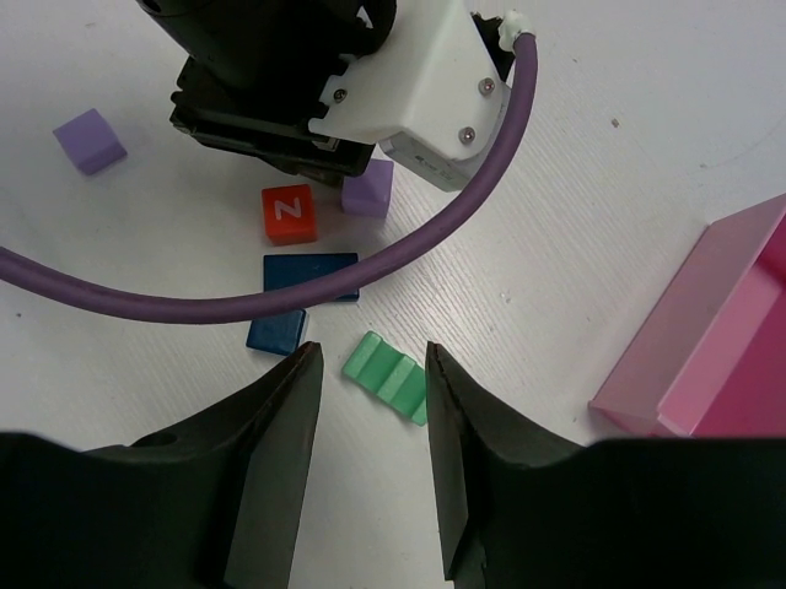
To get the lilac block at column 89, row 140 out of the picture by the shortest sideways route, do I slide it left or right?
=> left
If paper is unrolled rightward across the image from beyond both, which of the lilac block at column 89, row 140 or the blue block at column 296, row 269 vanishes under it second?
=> the blue block
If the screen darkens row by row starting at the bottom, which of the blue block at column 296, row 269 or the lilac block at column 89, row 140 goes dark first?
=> the blue block
